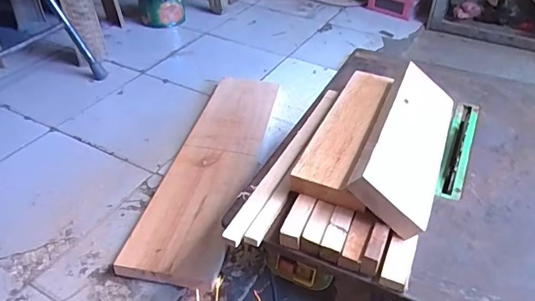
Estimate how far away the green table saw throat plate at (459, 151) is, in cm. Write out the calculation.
Edges: (467, 104), (447, 199)
True size ≈ 13.3 cm
Size in the image = √((467 - 447)² + (199 - 104)²) = 97 px
Focal length ≈ 420 px
Distance from the camera = focal length · true size / size in the image = 420 · 13.3 / 97 = 57.6 cm
